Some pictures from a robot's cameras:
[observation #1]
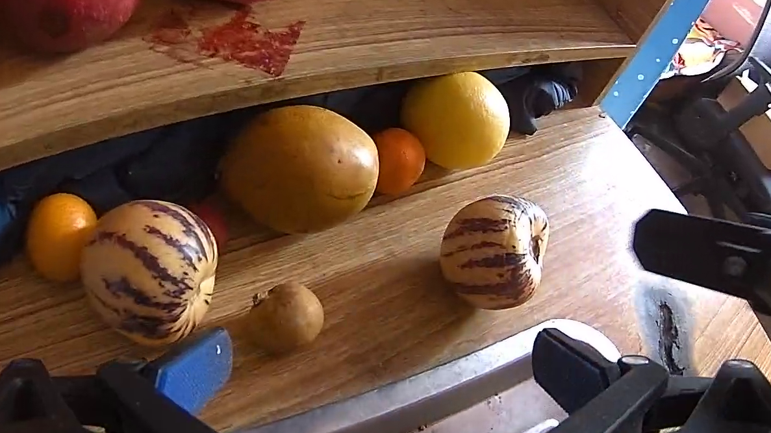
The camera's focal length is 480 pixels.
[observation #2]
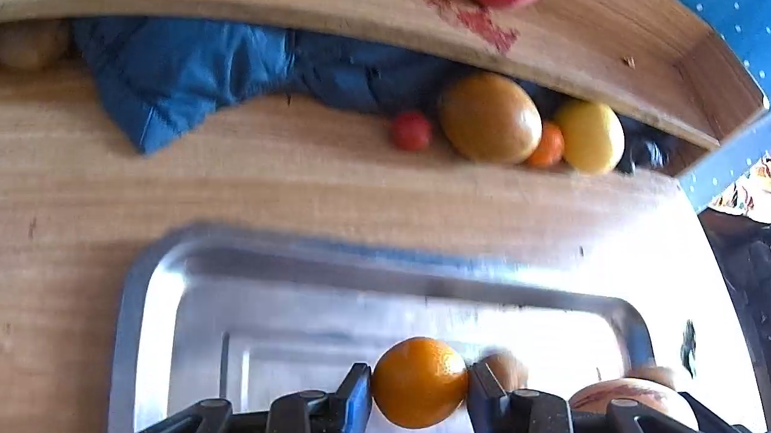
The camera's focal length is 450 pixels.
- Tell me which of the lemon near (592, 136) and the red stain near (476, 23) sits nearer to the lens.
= red stain
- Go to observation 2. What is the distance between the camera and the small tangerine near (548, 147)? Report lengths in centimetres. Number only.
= 29.2
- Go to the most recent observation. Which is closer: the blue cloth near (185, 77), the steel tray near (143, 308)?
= steel tray
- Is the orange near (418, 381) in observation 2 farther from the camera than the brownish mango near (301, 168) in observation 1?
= no
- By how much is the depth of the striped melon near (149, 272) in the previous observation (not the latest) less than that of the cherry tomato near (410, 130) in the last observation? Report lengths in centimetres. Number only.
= 11.8
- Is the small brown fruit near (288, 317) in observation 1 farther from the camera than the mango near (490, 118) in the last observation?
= no
